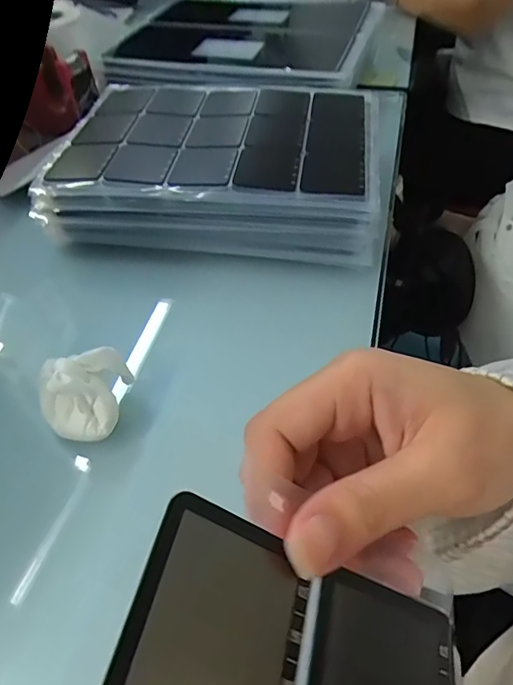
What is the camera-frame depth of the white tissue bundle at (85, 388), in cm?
29.6
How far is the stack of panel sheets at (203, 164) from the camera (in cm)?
47.0
